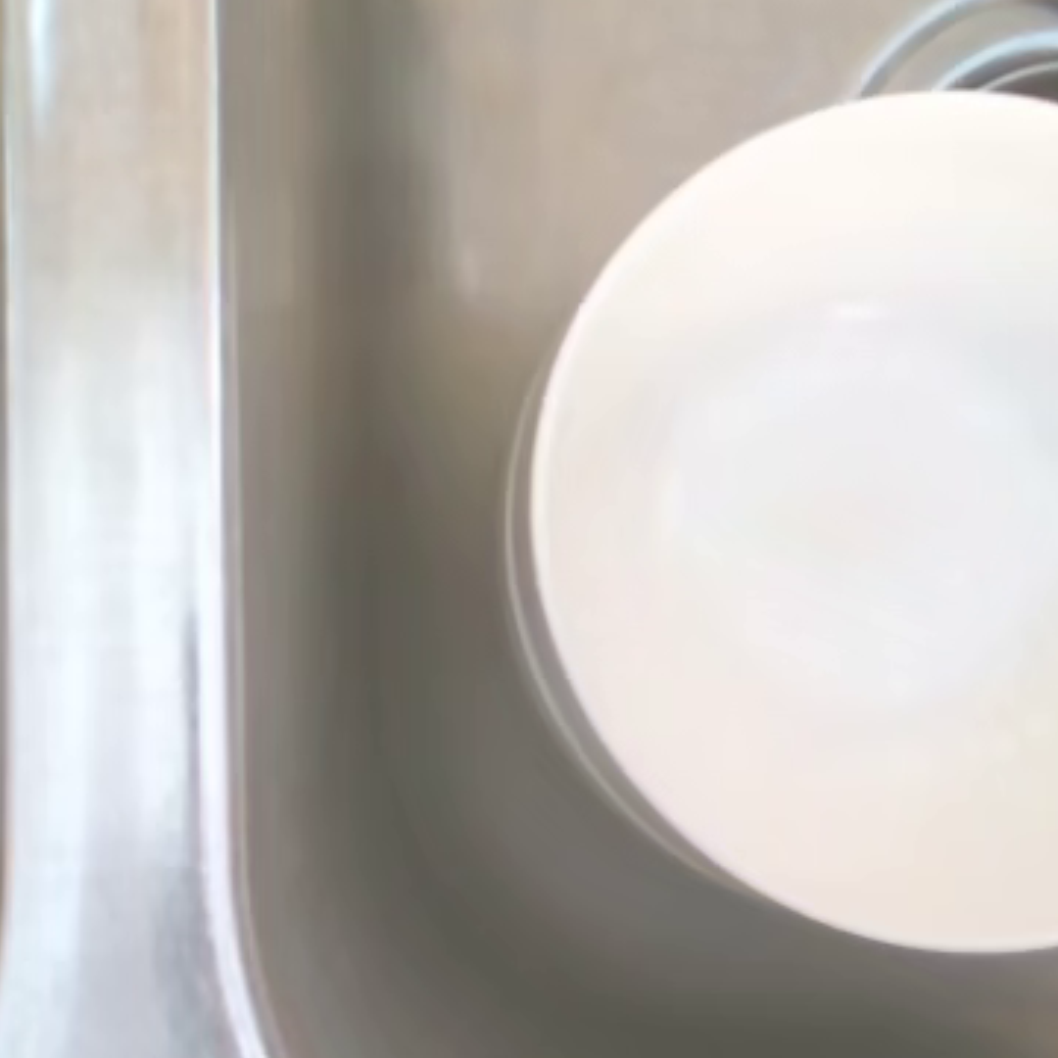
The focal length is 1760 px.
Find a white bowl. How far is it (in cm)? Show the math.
Position in the image: (924, 545)
Edges: (924, 95), (924, 947)
Apparent size = 947 - 95 = 852 px
Real size ~ 15.0 cm
Distance from the camera = focal length * real size / apparent size = 1760 * 15.0 / 852 = 31.0 cm
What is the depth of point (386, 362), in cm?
42.4
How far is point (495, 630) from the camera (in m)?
0.422
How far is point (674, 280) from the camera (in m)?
0.323
